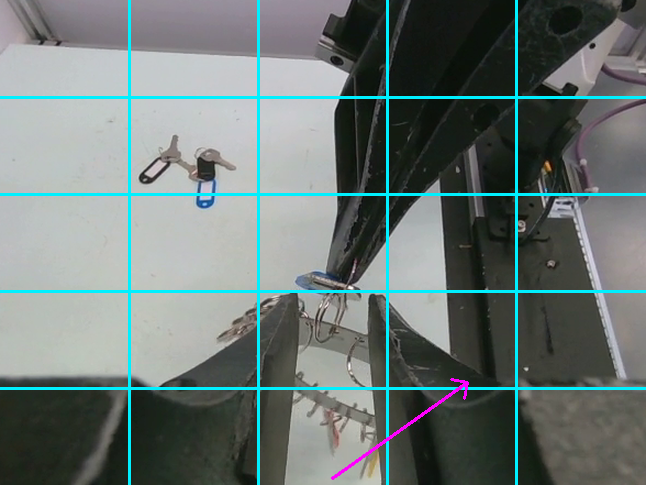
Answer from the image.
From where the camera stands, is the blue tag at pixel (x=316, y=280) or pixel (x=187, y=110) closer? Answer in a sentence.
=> Pretty sure it's the blue tag at pixel (x=316, y=280).
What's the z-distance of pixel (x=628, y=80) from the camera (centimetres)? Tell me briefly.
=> Looks like 65.8 centimeters.
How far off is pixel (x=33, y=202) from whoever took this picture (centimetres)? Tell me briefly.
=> Approximately 54.6 centimeters.
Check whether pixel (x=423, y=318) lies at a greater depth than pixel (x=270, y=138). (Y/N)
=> N.
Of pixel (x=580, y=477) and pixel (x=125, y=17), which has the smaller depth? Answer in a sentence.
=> It looks like pixel (x=580, y=477) is nearer.
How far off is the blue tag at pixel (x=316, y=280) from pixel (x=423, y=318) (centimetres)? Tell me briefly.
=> 30.0 centimeters
